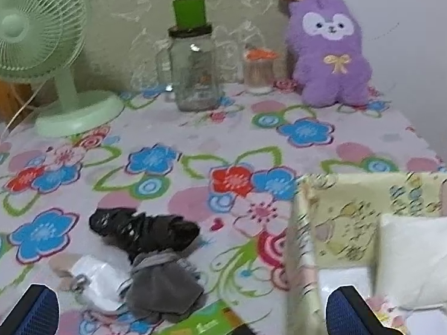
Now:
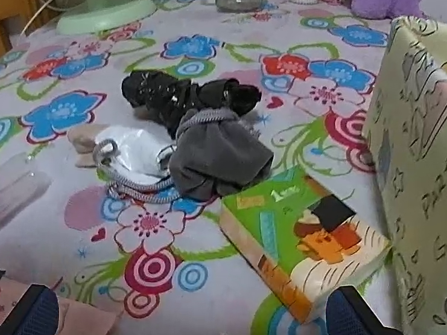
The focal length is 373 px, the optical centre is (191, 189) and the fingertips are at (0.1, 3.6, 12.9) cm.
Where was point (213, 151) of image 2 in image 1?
[156, 292]
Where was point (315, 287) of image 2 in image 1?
out of view
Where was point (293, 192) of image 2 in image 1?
[213, 324]
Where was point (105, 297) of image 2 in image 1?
out of view
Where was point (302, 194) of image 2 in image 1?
[220, 326]
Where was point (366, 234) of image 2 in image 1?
out of view
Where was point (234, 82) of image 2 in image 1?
[178, 220]
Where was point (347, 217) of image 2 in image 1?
out of view
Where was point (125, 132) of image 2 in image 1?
[93, 264]
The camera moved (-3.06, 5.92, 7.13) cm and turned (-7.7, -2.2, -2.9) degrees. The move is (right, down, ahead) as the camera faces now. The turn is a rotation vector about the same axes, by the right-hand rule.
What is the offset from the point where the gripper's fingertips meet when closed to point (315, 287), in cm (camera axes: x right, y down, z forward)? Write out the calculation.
In image 1: out of view, so can't triangulate
Depth by eye ≈ 14.3 cm
Right of the camera ≈ 5.1 cm
Down from the camera ≈ 4.0 cm
Offset = (right, down, depth) − fingertips = (5.1, 4.0, 14.3) − (0.1, 3.6, 12.9) = (5.0, 0.4, 1.4) cm
Between the fingers? maybe
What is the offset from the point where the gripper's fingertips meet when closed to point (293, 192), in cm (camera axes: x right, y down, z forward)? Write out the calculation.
In image 1: (213, 324)
Lens distortion: too large to triangulate
Depth by eye ≈ 18.3 cm
Right of the camera = (x − centre x) × depth / focal length = (293 − 191) × 18.3 / 373 = 5.0 cm
Down from the camera = (y − centre y) × depth / focal length = (192 − 189) × 18.3 / 373 = 0.1 cm
Offset = (right, down, depth) − fingertips = (5.0, 0.1, 18.3) − (0.1, 3.6, 12.9) = (4.9, -3.5, 5.4) cm
Between the fingers? no
